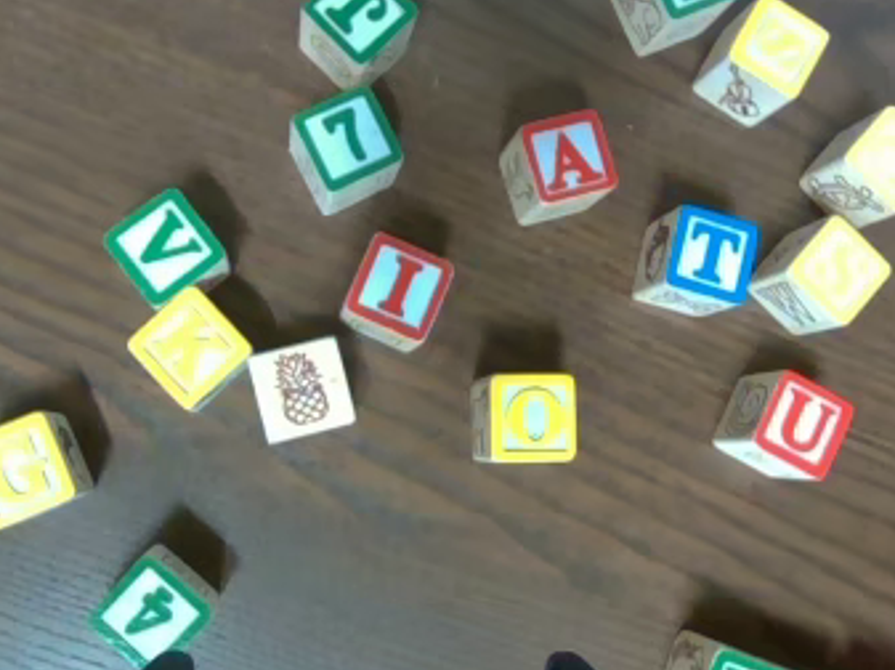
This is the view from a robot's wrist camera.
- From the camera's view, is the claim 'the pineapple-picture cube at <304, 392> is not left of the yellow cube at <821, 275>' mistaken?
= yes
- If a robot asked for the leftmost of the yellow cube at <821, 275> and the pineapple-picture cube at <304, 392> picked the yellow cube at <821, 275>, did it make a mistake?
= yes
